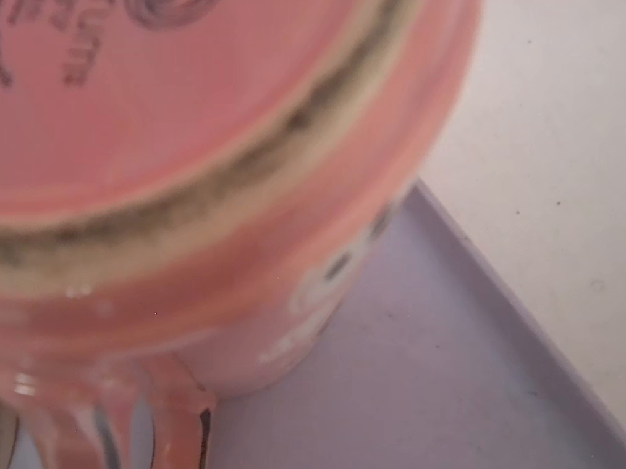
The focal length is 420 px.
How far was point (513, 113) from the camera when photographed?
184 mm

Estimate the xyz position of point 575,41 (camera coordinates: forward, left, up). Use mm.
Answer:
(196, -91, 65)

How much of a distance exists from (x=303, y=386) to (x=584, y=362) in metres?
0.084

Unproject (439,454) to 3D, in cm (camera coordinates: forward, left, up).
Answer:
(13.6, -3.6, -6.3)

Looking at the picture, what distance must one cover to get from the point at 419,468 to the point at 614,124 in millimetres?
130

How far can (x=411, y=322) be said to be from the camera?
0.492ft

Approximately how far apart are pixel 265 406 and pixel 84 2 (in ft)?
0.394

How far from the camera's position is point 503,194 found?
0.563 feet

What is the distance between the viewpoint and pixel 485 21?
0.652 ft

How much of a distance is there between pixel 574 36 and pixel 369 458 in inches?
6.50

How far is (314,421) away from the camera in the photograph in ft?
0.445

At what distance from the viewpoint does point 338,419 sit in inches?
5.38

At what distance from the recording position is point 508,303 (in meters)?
0.155

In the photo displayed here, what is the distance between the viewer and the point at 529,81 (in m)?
0.189

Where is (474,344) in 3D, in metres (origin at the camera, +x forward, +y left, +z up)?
(0.149, -0.048, -0.034)

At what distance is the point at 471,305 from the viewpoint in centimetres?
15.3

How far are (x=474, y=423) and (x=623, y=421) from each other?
1.57 inches
